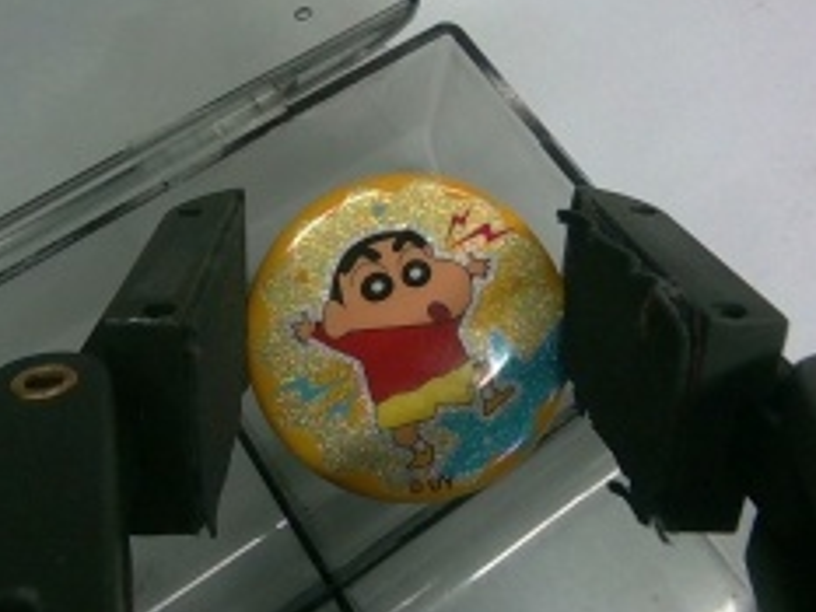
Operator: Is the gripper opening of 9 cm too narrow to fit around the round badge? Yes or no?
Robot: no
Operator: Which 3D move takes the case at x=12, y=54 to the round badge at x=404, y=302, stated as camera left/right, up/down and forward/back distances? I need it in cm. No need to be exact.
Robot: 8 cm right, then 5 cm down, then 8 cm back
